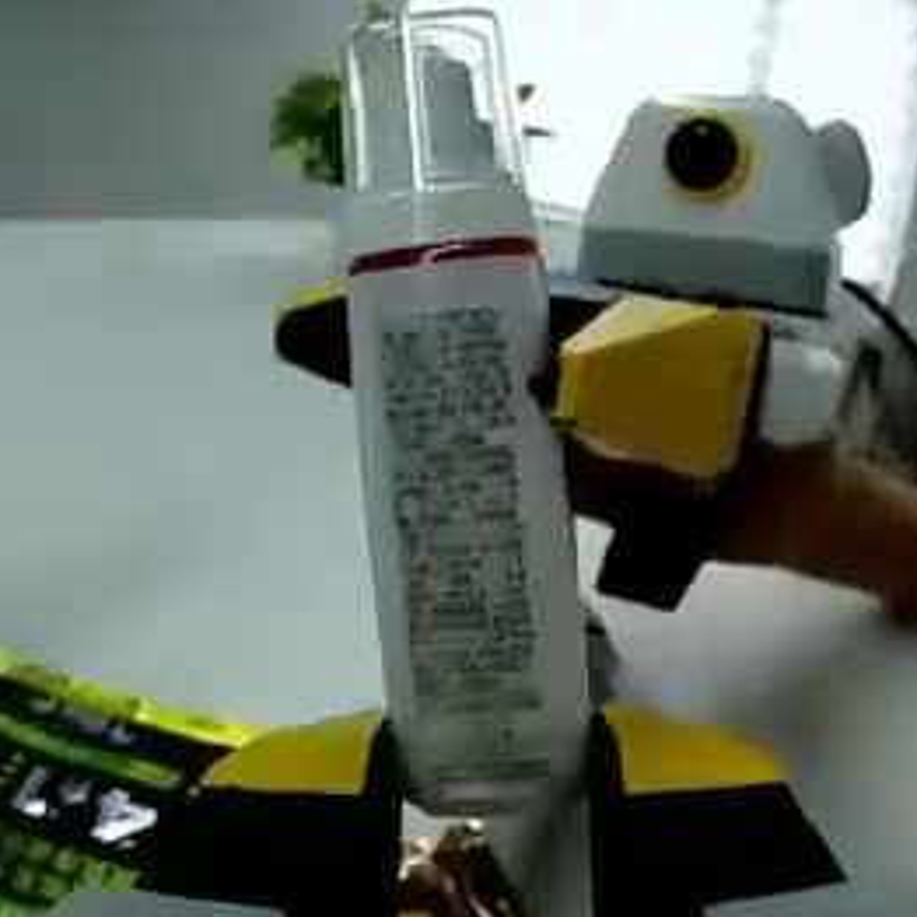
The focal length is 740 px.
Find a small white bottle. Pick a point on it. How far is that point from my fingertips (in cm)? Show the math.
Where the fingertips would meet: pixel (461, 662), depth ≈ 12.4 cm
Small white bottle: pixel (474, 544), depth ≈ 10.5 cm
Ahead = object depth − fingertip depth = 10.5 − 12.4 = -1.9 cm
Right of the fingertips ≈ 0.2 cm
Down from the fingertips ≈ -2.6 cm
Total distance = √(ahead² + right² + down²) = √((-1.9)² + 0.2² + (-2.6)²) = 3.2 cm
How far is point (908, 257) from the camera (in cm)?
212.8
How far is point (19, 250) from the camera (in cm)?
78.6
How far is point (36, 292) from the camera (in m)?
0.611
